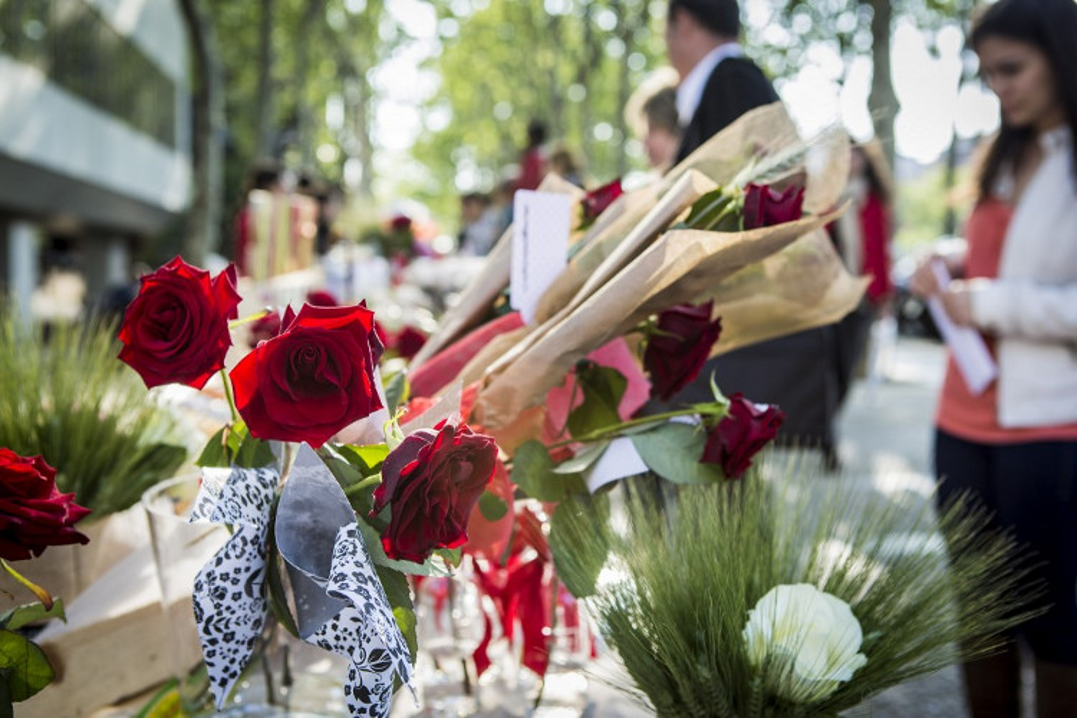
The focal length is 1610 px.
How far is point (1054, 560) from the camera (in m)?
1.790
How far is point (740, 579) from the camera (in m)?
0.948
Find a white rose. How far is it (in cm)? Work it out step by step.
Location: (803, 641)
Endpoints: (760, 600), (845, 681)
Size in the image = √((845 - 760)² + (681 - 600)²) = 117 px
Actual size ≈ 6.7 cm
Distance from the camera = focal length × actual size / size in the image = 1610 × 6.7 / 117 = 92.2 cm
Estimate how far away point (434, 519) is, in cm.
90.5
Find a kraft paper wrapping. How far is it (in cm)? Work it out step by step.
Location: (644, 299)
Endpoints: (480, 391), (836, 216)
Size in the image = √((836 - 480)² + (391 - 216)²) = 397 px
Actual size ≈ 26.1 cm
Distance from the camera = focal length × actual size / size in the image = 1610 × 26.1 / 397 = 105.8 cm
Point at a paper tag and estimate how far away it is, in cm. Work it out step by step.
Location: (962, 341)
Endpoints: (931, 263), (985, 388)
Size in the image = √((985 - 931)² + (388 - 263)²) = 136 px
Actual size ≈ 16.1 cm
Distance from the camera = focal length × actual size / size in the image = 1610 × 16.1 / 136 = 190.6 cm
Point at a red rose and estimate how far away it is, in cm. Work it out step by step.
Location: (310, 375)
Endpoints: (247, 424), (372, 328)
Size in the image = √((372 - 247)² + (424 - 328)²) = 158 px
Actual size ≈ 9.0 cm
Distance from the camera = focal length × actual size / size in the image = 1610 × 9.0 / 158 = 91.7 cm
